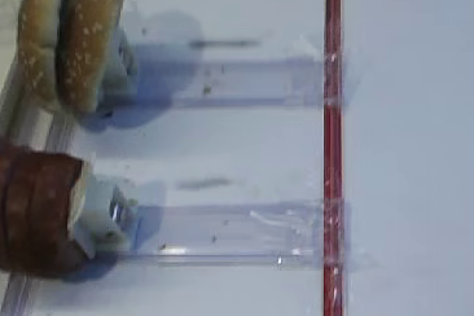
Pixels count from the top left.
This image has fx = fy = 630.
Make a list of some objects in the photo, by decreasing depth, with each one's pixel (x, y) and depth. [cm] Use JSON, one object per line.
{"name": "clear plastic strip", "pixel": [285, 82], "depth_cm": 40.0}
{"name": "clear plastic strip", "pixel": [285, 235], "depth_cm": 34.5}

